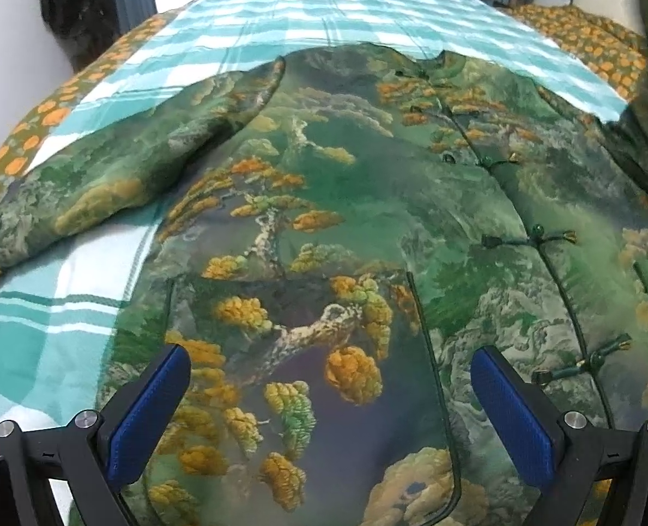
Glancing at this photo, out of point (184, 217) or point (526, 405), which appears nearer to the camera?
point (526, 405)

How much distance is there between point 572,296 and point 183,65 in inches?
23.09

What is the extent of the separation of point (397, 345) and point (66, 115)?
1.812ft

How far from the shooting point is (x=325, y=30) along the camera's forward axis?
0.559 meters

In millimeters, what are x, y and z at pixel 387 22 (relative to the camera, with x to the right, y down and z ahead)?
(147, -565, 635)

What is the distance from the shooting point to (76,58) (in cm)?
148.9

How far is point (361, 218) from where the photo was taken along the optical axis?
0.701ft

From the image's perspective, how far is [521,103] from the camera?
35.2cm

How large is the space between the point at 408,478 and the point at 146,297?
0.532 feet

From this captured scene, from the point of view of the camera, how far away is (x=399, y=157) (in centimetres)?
25.6

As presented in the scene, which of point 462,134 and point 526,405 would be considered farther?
point 462,134

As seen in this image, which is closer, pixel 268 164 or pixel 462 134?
pixel 268 164

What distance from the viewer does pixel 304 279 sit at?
0.183 m

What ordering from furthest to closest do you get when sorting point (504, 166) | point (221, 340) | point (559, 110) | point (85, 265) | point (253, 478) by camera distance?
point (559, 110), point (504, 166), point (85, 265), point (221, 340), point (253, 478)

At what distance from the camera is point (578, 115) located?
1.084 ft

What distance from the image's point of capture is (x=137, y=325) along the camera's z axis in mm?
160

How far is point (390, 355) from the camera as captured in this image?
0.154m

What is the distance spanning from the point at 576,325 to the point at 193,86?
1.411 ft

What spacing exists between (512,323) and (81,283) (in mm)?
287

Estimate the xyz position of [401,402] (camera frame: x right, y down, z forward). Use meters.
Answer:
(0.034, 0.062, 0.138)

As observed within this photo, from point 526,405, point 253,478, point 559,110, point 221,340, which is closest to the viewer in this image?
point 526,405

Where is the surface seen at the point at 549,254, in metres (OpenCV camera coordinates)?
(0.151, -0.005, 0.189)

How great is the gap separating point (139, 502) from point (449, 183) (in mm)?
272
